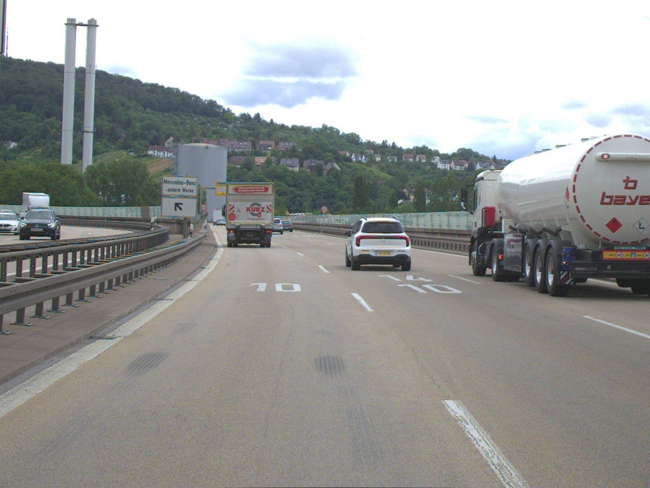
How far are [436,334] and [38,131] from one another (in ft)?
21.8

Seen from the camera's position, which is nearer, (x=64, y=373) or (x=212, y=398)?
(x=212, y=398)

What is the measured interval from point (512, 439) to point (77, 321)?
34.6ft

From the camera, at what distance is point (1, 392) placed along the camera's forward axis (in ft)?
40.3

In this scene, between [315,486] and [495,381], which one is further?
[495,381]

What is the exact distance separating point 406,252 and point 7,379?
1187 inches

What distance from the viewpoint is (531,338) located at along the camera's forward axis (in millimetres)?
19068

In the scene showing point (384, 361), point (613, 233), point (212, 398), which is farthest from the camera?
point (613, 233)

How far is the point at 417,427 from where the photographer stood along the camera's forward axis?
35.0 feet

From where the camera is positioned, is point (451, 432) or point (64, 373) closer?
point (451, 432)

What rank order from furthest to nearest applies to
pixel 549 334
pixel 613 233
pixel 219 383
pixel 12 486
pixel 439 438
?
pixel 613 233
pixel 549 334
pixel 219 383
pixel 439 438
pixel 12 486

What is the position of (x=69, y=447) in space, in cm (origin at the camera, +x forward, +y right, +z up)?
(953, -175, -138)

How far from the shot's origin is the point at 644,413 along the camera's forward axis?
1156 centimetres

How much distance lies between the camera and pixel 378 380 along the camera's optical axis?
13.8 meters

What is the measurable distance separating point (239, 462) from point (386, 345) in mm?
8837

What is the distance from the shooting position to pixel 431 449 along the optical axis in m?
9.65

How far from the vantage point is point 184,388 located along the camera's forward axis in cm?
1299

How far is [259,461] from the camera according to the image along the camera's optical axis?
9083 mm

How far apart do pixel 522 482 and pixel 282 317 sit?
1449cm

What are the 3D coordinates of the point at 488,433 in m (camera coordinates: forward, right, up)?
(10.40, 1.23, -1.40)

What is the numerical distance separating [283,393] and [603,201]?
16047mm

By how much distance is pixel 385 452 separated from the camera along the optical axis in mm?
9488

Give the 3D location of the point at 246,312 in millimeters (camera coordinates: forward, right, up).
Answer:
(23879, -1350, -1168)
